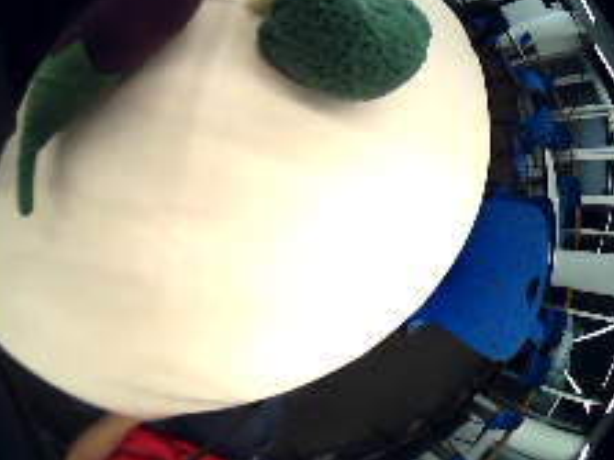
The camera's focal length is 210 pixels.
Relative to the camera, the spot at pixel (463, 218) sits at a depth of 0.269 meters.
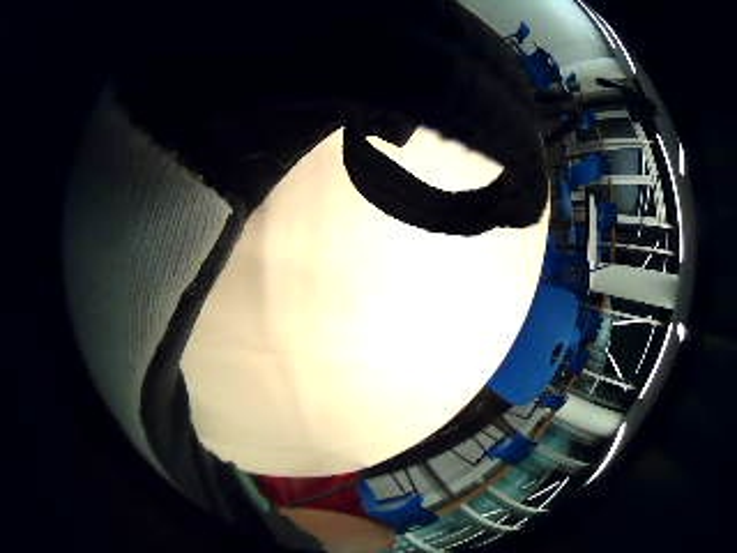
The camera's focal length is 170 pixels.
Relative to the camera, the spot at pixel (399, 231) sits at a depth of 0.148 meters.
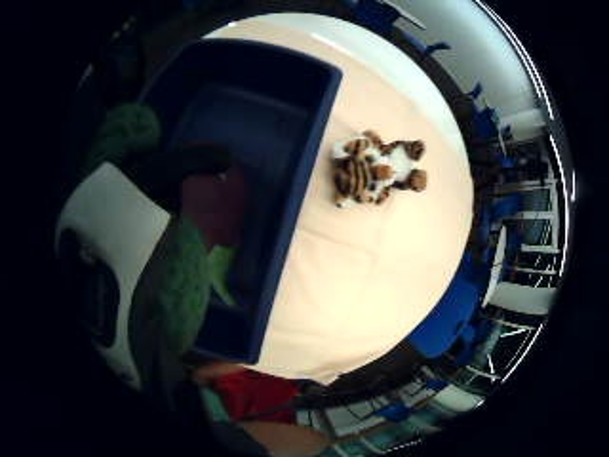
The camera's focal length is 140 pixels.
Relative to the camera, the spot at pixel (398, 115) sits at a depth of 0.271 meters.
